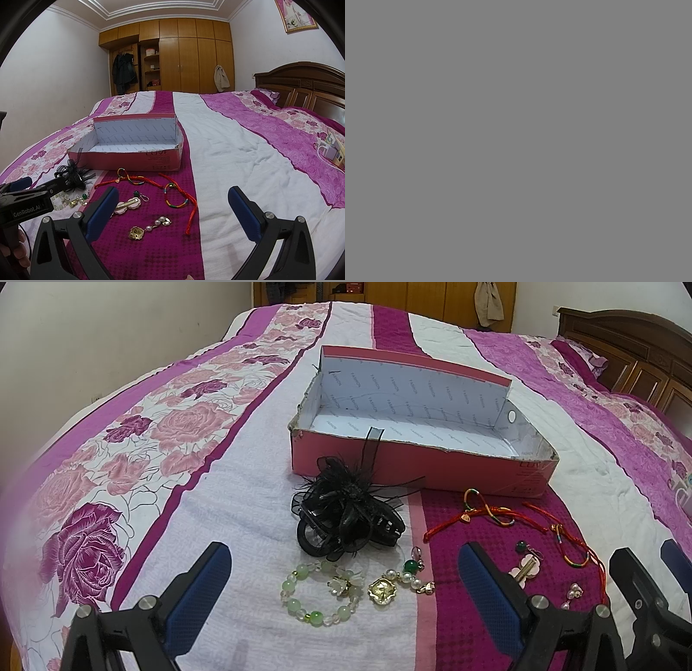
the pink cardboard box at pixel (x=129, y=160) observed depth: 245 millimetres
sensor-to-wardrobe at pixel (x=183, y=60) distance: 2205 millimetres
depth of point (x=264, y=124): 538 millimetres
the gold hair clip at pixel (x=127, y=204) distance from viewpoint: 173 millimetres
